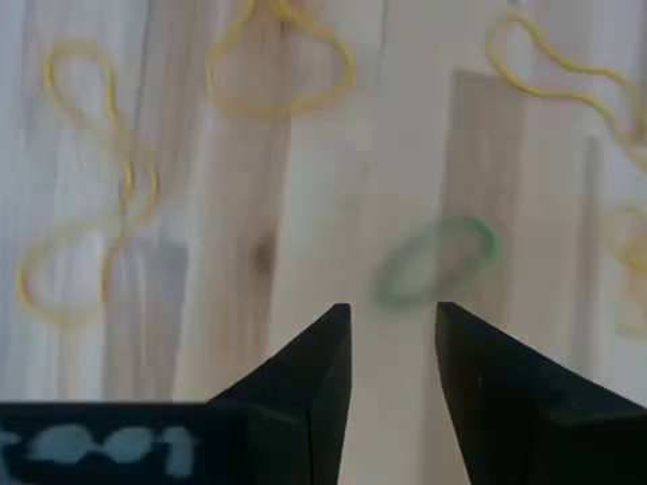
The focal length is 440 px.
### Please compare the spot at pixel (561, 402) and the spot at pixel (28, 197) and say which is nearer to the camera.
The spot at pixel (561, 402)

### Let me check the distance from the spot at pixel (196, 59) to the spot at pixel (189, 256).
4.0 in

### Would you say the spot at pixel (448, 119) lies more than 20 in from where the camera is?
No

